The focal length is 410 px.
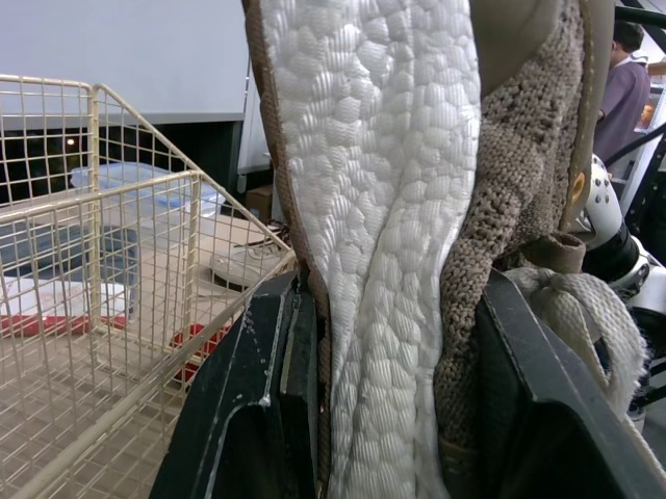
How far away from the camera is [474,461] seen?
2.64 inches

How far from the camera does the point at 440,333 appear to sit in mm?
70

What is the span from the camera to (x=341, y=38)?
0.07 m

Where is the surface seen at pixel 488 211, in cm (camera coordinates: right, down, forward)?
(2.7, -0.7, 7.3)

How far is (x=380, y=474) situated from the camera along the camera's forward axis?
6.6 cm

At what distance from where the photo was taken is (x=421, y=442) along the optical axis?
67mm

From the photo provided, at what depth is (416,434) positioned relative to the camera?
0.07 m

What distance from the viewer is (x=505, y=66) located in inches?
2.95

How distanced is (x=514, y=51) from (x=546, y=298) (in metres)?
0.05

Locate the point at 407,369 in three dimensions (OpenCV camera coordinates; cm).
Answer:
(1.2, 2.1, 6.9)

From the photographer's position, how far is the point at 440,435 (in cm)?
6.8

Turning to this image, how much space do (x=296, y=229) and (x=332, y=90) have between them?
2.6cm

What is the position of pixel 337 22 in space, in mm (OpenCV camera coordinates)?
(0, -40, 71)

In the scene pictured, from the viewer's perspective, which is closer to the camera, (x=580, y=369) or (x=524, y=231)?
(x=580, y=369)

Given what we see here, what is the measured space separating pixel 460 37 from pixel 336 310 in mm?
53

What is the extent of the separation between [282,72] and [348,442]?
0.07 m

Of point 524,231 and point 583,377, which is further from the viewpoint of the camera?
point 524,231

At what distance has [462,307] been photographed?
0.07m

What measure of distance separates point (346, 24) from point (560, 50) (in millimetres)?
41

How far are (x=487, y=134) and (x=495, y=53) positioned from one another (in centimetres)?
1.5
